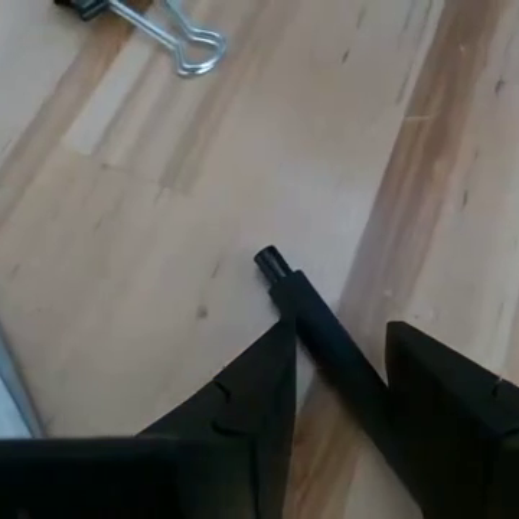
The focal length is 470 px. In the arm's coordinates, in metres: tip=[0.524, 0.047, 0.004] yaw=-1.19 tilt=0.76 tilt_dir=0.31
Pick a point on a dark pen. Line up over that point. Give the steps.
Dark pen: at (316, 335)
Spot straight below the gripper: (347, 339)
Error right in the picture ≈ -0.008 m
Error up in the picture ≈ 0.001 m
Picture right, in the arm's axes = (cos(yaw), sin(yaw)) = (cos(-1.19), sin(-1.19)) = (0.372, -0.928)
Picture up, in the arm's axes = (-sin(yaw), cos(yaw)) = (0.928, 0.372)
Move = error right * picture right + error up * picture up = -0.008 * (0.372, -0.928) + 0.001 * (0.928, 0.372) = (-0.002, 0.008) m
Goal = tip + move = (0.524, 0.047) + (-0.002, 0.008) = (0.522, 0.055) m
Length of the move = sqrt((-0.002)^2 + 0.008^2) = 0.008 m
Lined up before the move (within 0.02 m)? 0.008 < 0.02, so yes
